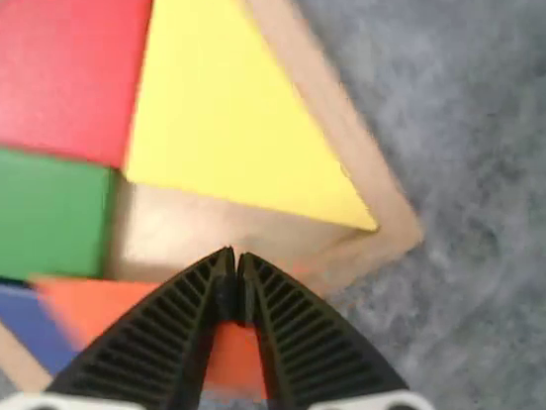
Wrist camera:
A string stretched from the orange triangle @ <104, 304> to the surface at <94, 96> would measure 0.053 m.
Measured in 3D, the distance from the surface at <408, 89> to the surface at <328, 379> is 0.079 m.
In the real scene, the surface at <275, 149> and the surface at <142, 58> are separated by 0.039 m, point to point.
The surface at <265, 292> and the surface at <41, 64> sit about 0.077 m from each other.
For the surface at <408, 89> versus the surface at <328, 379>, the deeper object is the surface at <408, 89>.
The scene depth at the orange triangle @ <104, 304> is 0.118 m.
The scene depth at the surface at <142, 58> is 0.107 m.
